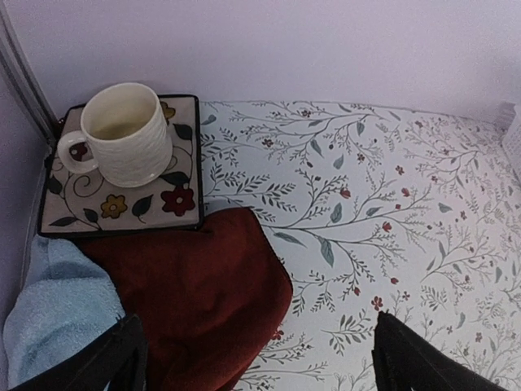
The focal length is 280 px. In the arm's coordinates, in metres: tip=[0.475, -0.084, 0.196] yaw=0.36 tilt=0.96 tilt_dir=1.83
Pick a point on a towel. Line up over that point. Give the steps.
Towel: pixel (67, 305)
Going straight down, the gripper lands at: (234, 332)
Error right in the image: about -0.167 m
Error up in the image: about 0.006 m
Image right, in the arm's axes = (cos(yaw), sin(yaw)) = (cos(0.36), sin(0.36)) = (0.936, 0.352)
Image up, in the arm's axes = (-sin(yaw), cos(yaw)) = (-0.352, 0.936)
Move = error right * image right + error up * image up = -0.167 * (0.936, 0.352) + 0.006 * (-0.352, 0.936) = (-0.158, -0.053) m
New position = tip + move = (0.475, -0.084) + (-0.158, -0.053) = (0.317, -0.137) m
Length of the move = sqrt((-0.158)^2 + (-0.053)^2) = 0.167 m
Already lined up (within 0.02 m)? 0.167 >= 0.02, so no
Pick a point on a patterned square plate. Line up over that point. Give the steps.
Patterned square plate: pixel (82, 205)
Going straight down, the gripper lands at: (234, 332)
Error right in the image: about -0.190 m
Error up in the image: about 0.127 m
Image right, in the arm's axes = (cos(yaw), sin(yaw)) = (cos(0.36), sin(0.36)) = (0.936, 0.352)
Image up, in the arm's axes = (-sin(yaw), cos(yaw)) = (-0.352, 0.936)
Move = error right * image right + error up * image up = -0.190 * (0.936, 0.352) + 0.127 * (-0.352, 0.936) = (-0.223, 0.052) m
New position = tip + move = (0.475, -0.084) + (-0.223, 0.052) = (0.252, -0.032) m
Length of the move = sqrt((-0.223)^2 + 0.052^2) = 0.229 m
Already lined up (within 0.02 m)? 0.229 >= 0.02, so no
